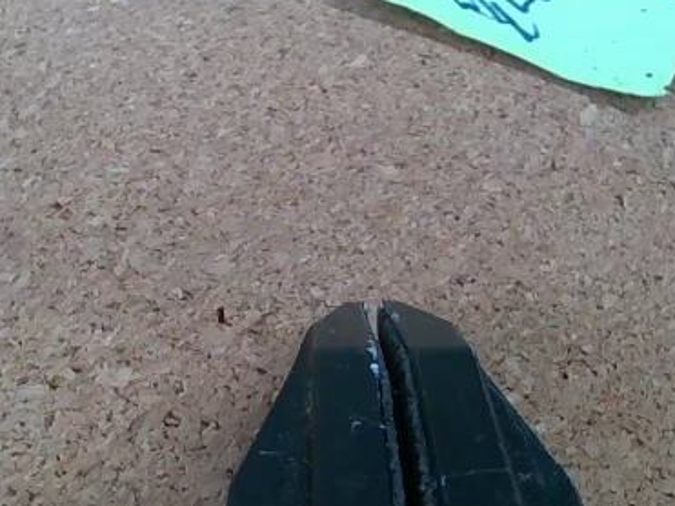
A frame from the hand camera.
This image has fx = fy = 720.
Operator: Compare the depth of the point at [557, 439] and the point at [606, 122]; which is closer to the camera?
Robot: the point at [557, 439]
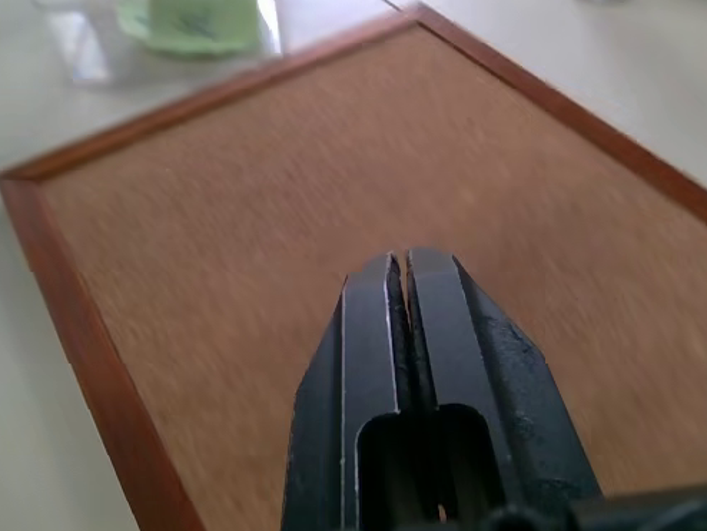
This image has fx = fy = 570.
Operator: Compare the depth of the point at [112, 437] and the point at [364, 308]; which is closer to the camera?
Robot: the point at [364, 308]
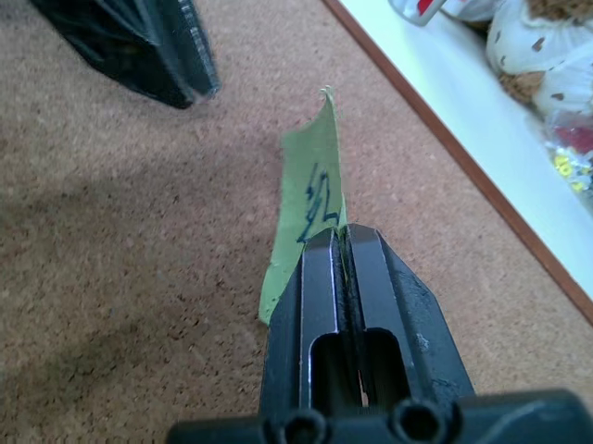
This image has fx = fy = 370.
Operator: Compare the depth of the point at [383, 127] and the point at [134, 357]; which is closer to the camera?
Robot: the point at [134, 357]
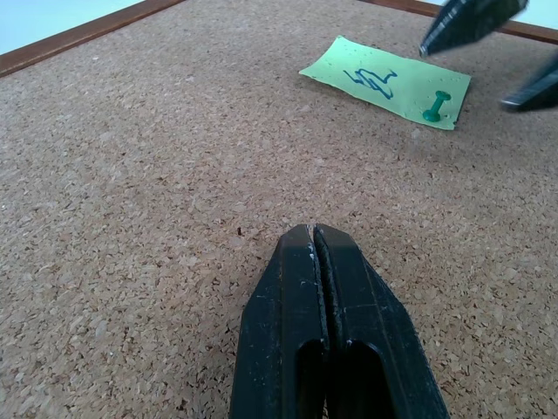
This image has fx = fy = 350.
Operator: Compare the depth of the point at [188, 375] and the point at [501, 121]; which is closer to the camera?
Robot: the point at [188, 375]
